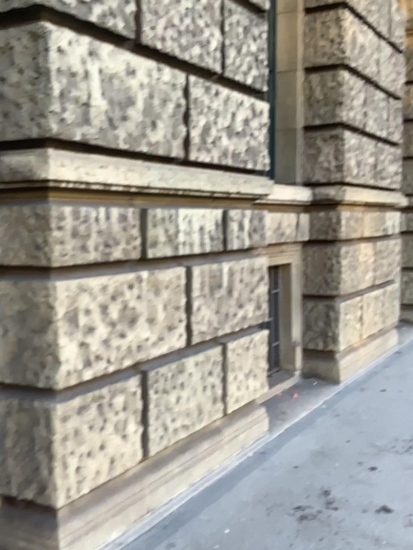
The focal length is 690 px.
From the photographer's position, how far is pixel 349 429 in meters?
4.91

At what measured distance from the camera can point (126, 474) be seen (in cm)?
335

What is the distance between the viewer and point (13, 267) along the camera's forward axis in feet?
9.39

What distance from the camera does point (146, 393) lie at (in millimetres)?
3446

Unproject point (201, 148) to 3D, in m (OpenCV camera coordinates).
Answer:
(-0.03, -0.70, 3.86)

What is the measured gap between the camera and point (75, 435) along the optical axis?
117 inches

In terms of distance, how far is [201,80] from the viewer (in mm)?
3837

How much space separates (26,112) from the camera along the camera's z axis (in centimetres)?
282

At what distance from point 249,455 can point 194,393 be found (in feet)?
2.36

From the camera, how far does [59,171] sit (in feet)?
9.32

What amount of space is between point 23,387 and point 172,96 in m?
1.65

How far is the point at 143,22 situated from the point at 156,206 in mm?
881

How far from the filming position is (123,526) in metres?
3.26

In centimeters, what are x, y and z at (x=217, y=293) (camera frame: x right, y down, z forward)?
(6, 11, 413)

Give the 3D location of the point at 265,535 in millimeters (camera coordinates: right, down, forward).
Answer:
(282, 1239, 3283)

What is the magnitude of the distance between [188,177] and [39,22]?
123cm
